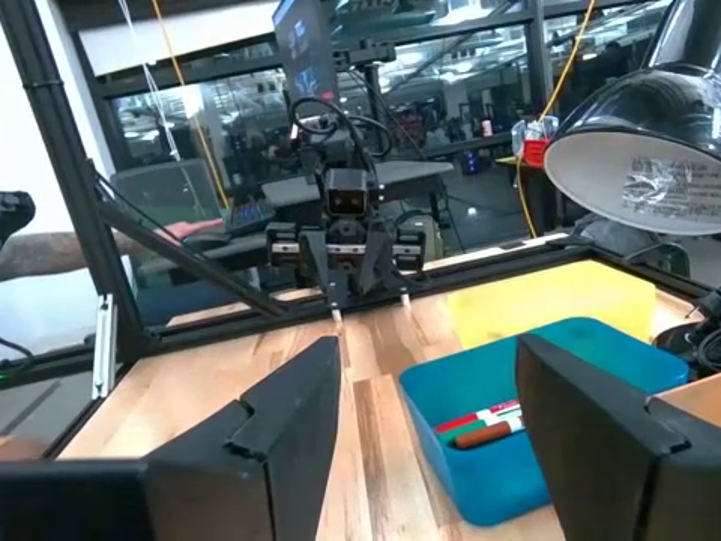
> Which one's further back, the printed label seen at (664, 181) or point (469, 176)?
Point (469, 176).
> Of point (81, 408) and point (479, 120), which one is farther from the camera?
Point (479, 120).
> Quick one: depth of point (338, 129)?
0.595 m.
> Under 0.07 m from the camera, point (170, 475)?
Yes.
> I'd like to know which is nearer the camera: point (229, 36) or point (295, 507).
Point (295, 507).
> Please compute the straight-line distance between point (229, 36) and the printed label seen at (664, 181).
3.060 m.
